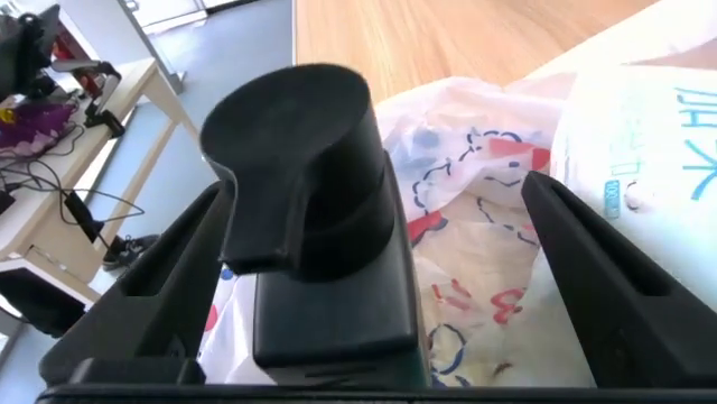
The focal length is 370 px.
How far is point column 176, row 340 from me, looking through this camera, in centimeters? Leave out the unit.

8

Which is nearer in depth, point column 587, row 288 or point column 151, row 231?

point column 587, row 288

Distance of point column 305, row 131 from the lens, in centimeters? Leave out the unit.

6

